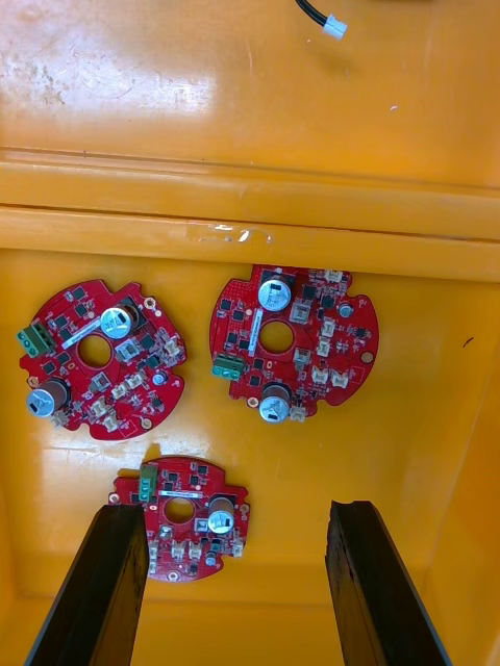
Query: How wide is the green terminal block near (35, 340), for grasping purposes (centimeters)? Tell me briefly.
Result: Measured across, the green terminal block near (35, 340) comes to 1.4 cm.
